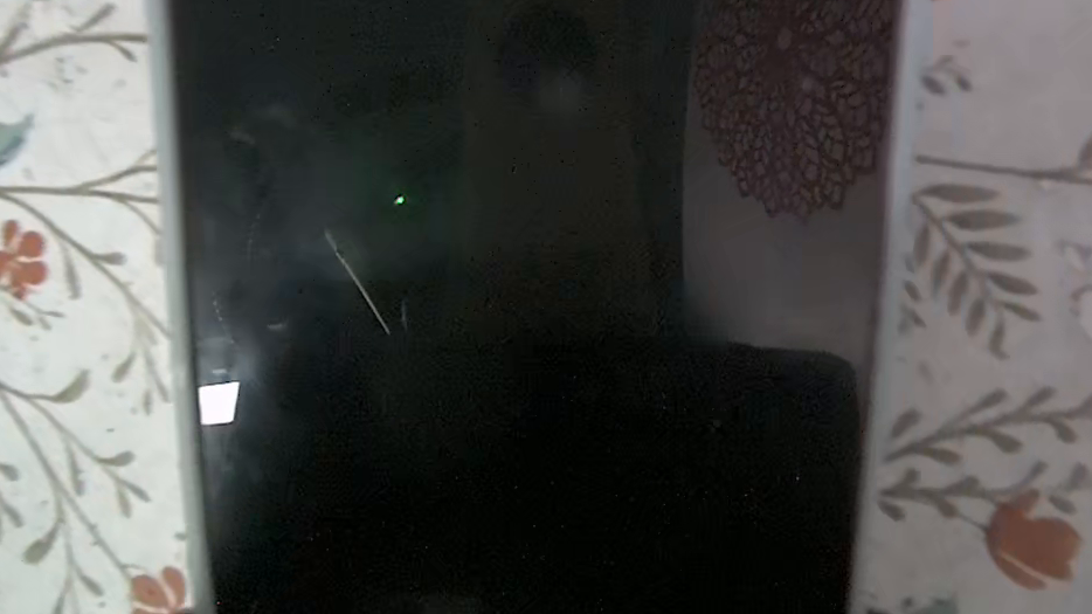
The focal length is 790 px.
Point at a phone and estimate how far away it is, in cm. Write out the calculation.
Position in the image: (529, 391)
Endpoints: (164, 232), (885, 232)
Size in the image = 885 - 164 = 721 px
Real size: about 7.0 cm
Distance = focal length * real size / size in the image = 790 * 7.0 / 721 = 7.7 cm
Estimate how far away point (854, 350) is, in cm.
7.8
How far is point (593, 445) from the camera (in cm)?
8.0
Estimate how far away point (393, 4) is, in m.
0.073
